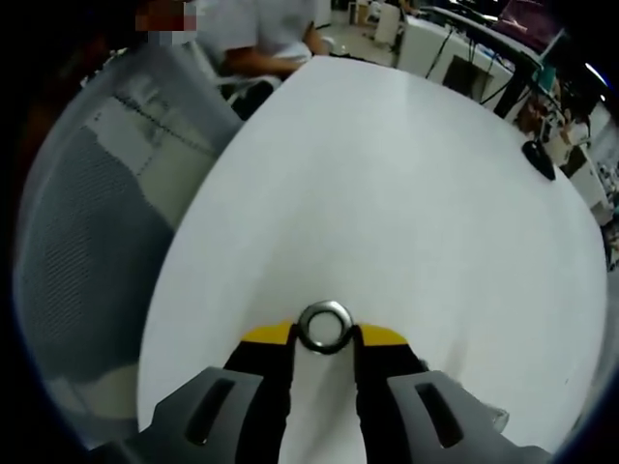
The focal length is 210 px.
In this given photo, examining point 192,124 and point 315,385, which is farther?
point 192,124

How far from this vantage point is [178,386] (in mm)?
102

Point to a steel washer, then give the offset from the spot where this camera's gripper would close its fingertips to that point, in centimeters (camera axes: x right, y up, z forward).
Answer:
[303, 327], offset (-1.2, 0.5, -0.5)

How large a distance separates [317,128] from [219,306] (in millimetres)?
186

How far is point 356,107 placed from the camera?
204 mm

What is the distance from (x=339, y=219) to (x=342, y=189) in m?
0.027

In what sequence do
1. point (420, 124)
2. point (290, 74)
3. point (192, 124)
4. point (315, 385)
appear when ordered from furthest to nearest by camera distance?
point (290, 74)
point (420, 124)
point (192, 124)
point (315, 385)

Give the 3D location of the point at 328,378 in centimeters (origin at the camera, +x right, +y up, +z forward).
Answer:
(0.8, -9.2, 11.0)

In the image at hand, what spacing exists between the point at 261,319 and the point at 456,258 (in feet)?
0.504

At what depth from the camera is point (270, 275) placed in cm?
13.6

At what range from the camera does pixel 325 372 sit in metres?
0.111

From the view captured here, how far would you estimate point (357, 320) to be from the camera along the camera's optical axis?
0.124 meters

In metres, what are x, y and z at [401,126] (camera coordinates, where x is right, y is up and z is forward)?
(0.095, 0.124, 0.192)

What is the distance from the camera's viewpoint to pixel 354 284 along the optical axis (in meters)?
0.133

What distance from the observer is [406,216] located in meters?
0.150

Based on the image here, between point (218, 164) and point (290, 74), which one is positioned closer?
point (218, 164)

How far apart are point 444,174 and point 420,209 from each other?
0.057 meters

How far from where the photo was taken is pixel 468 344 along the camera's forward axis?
0.361 ft
